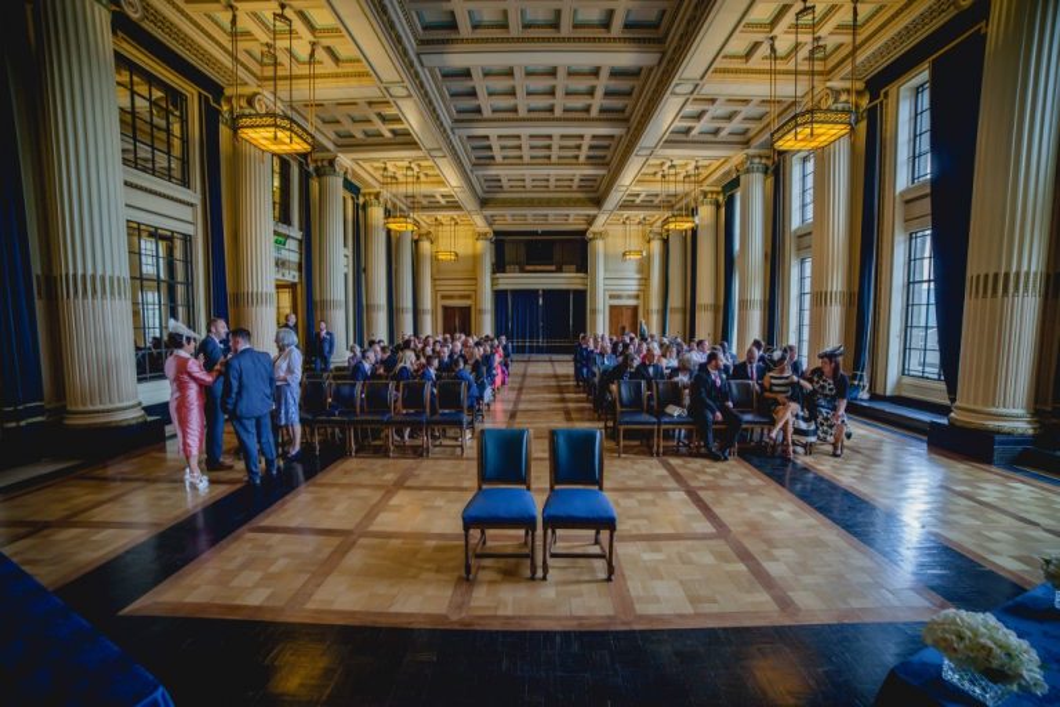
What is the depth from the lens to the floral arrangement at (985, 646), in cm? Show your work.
Edges: (923, 634), (1047, 686)
True size parallel to the image plane: about 39.7 cm
Size in the image = sqrt((1047 - 923)^2 + (686 - 634)^2) = 134 px
Focal length: about 500 px
Depth = focal length * true size / size in the image = 500 * 39.7 / 134 = 148.1 cm
